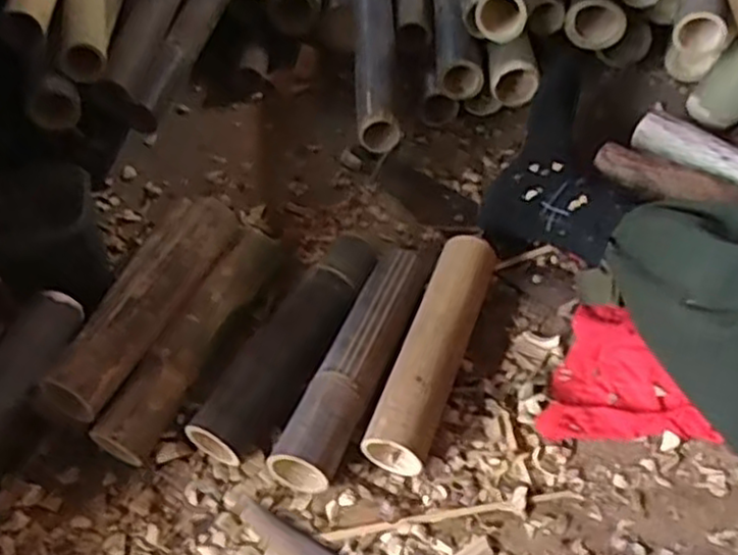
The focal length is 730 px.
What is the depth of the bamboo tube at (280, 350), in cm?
72.4
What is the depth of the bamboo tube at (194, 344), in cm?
73.3
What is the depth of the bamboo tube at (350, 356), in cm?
72.1
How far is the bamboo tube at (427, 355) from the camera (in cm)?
71.1
